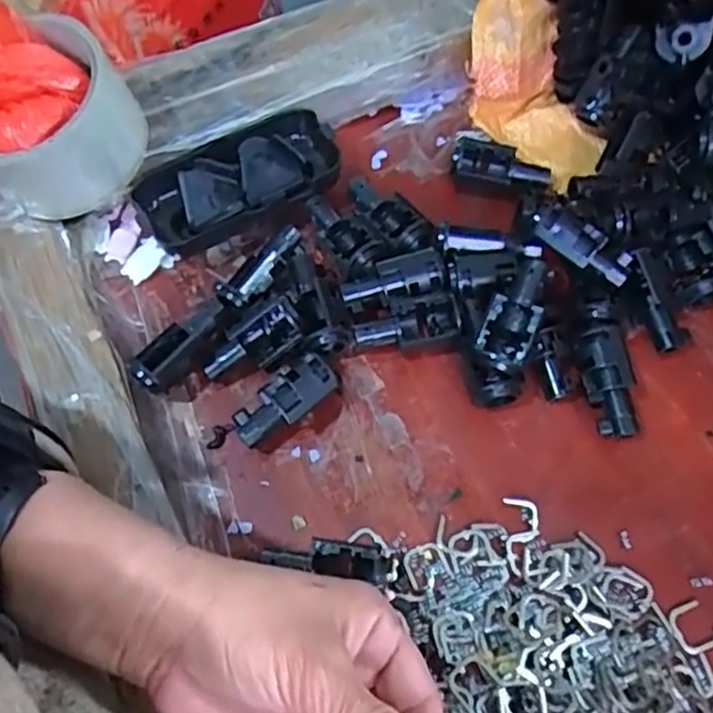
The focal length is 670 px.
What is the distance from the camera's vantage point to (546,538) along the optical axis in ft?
0.975

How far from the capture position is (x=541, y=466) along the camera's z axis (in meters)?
0.314

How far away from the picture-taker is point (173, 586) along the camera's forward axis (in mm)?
219

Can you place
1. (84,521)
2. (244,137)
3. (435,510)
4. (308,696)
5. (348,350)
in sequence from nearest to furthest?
(308,696) → (84,521) → (435,510) → (348,350) → (244,137)

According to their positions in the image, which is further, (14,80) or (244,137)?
(244,137)

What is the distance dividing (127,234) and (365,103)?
0.158 m

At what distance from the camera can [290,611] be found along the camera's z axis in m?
0.218

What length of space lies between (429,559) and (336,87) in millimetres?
259

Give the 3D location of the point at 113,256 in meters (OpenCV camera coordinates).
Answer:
(-0.131, -0.054, 0.361)

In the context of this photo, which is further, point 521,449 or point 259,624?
point 521,449

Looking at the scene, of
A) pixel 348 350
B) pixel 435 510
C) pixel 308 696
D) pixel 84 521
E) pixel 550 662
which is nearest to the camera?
pixel 308 696

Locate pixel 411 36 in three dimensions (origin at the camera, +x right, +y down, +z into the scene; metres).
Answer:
(0.032, -0.187, 0.392)

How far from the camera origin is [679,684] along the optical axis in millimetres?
271

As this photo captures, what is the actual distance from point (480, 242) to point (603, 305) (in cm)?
6.7

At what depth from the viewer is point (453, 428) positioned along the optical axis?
1.059 feet

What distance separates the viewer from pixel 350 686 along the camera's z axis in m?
0.206

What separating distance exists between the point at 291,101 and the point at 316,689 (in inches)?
11.59

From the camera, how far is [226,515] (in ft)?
1.009

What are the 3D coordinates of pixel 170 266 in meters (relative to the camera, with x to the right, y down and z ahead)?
(-0.100, -0.048, 0.360)

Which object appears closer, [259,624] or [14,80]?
[259,624]

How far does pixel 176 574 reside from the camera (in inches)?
8.72

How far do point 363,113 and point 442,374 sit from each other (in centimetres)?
17.4

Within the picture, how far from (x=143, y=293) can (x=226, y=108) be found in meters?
0.112
